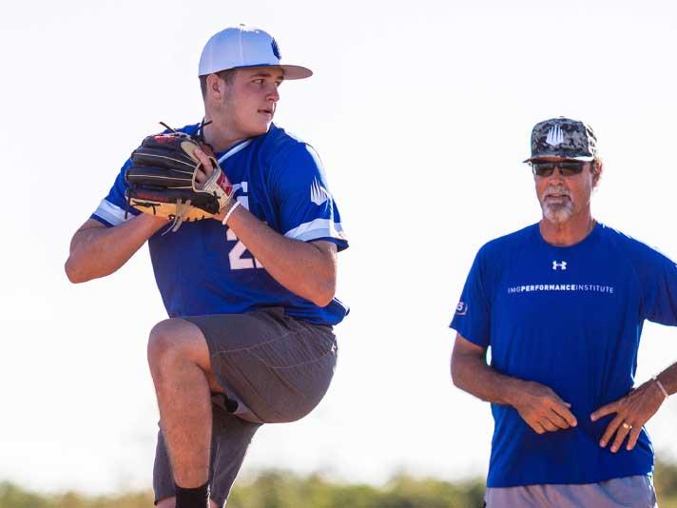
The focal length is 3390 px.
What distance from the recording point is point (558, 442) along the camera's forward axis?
14722mm

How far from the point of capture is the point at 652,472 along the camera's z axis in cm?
1488

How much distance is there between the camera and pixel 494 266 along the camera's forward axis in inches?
611

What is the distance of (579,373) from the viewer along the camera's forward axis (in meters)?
14.8

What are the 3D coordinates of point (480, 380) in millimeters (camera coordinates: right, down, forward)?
(631, 560, 15059)

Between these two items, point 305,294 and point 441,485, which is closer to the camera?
point 305,294

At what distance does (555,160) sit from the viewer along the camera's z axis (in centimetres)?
1491

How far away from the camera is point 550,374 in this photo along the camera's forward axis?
583 inches

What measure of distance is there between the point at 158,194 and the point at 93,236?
854 millimetres

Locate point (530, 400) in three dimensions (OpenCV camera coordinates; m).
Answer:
(0.81, 0.62, 14.40)

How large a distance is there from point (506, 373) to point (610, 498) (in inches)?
35.4

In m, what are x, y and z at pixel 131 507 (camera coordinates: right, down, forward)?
(-2.72, 3.33, 44.65)

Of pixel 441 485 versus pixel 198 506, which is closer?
pixel 198 506

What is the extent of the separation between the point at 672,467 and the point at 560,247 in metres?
35.3

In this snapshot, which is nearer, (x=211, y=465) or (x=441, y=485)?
(x=211, y=465)

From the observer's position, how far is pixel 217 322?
1334cm

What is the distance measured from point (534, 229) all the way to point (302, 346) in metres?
1.91

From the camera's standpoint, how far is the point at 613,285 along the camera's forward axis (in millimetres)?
14942

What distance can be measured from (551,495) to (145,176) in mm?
2623

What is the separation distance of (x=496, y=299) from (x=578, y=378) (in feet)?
2.47

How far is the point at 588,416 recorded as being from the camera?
14.7 meters
